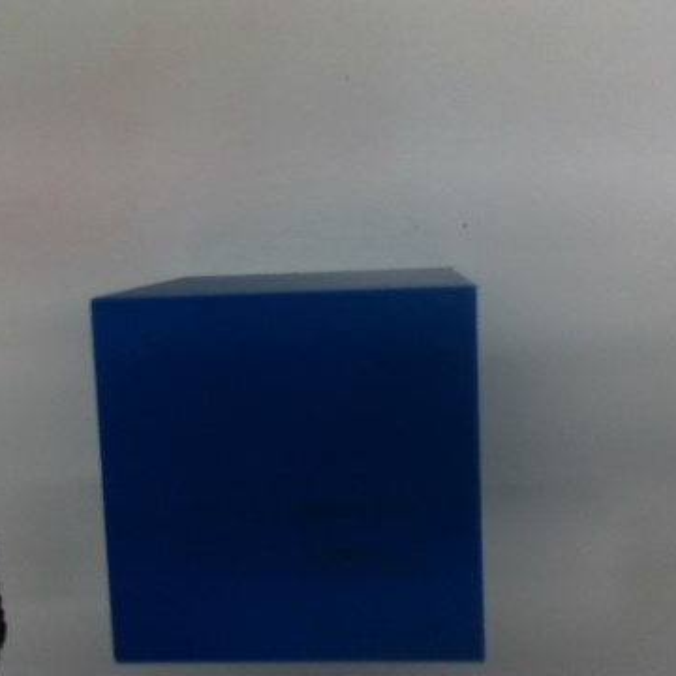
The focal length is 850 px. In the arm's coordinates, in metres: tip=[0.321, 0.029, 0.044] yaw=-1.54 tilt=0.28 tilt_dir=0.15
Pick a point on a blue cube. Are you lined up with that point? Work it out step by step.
Blue cube: at (288, 466)
Spot straight below the gripper: (360, 571)
Gap right in the picture ≈ -0.010 m
Gap up in the picture ≈ 0.016 m
Picture right, in the arm's axes = (cos(yaw), sin(yaw)) = (cos(-1.54), sin(-1.54)) = (0.031, -1.000)
Picture up, in the arm's axes = (-sin(yaw), cos(yaw)) = (1.000, 0.031)
Move = gap right × picture right + gap up × picture up = -0.010 × (0.031, -1.000) + 0.016 × (1.000, 0.031) = (0.016, 0.010) m
New position = tip + move = (0.321, 0.029) + (0.016, 0.010) = (0.337, 0.039) m
Length of the move = √(0.016² + 0.010²) = 0.019 m
Lined up (within 0.02 m)? 0.019 < 0.02, so yes
